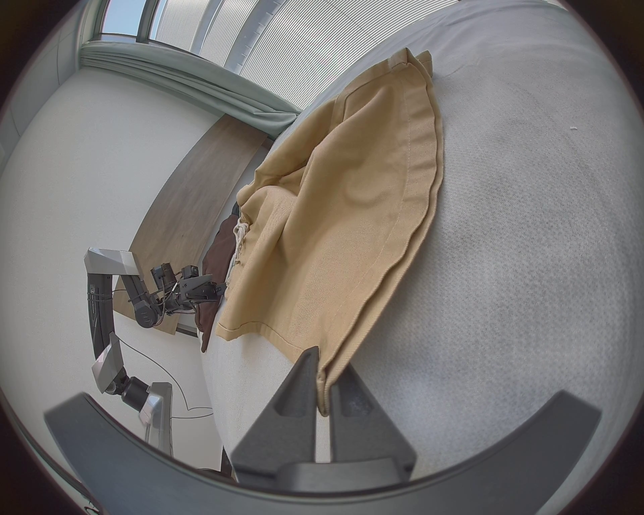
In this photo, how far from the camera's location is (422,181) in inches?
3.17

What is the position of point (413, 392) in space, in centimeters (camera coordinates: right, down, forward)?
(3.7, 5.3, 5.3)

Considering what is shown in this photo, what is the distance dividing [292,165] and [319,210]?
0.112 m

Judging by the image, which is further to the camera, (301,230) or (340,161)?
(301,230)

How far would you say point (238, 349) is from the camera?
209mm

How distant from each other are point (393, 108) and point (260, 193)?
0.178 metres

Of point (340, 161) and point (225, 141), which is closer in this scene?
point (340, 161)

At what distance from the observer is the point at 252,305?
15.8cm

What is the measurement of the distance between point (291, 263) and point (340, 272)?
0.055 metres

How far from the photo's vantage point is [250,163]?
1.089 metres

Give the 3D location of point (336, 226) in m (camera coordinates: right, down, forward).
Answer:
(0.011, -0.023, 0.125)

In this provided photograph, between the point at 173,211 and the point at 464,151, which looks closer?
the point at 464,151

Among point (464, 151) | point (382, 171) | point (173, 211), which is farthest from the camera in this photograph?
point (173, 211)

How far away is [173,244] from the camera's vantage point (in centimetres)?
76.2

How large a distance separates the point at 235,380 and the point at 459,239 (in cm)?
26.2

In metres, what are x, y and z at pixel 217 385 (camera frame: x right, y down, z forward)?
(-0.182, 0.224, 0.235)

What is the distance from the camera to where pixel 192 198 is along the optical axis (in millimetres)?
847

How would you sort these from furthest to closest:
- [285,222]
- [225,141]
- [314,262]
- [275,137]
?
[275,137] > [225,141] > [285,222] > [314,262]

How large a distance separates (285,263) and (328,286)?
0.182 ft

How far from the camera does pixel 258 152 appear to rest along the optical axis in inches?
44.48

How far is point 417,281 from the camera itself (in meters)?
0.074

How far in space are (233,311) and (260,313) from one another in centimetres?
2.7

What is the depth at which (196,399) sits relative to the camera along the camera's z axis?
704mm
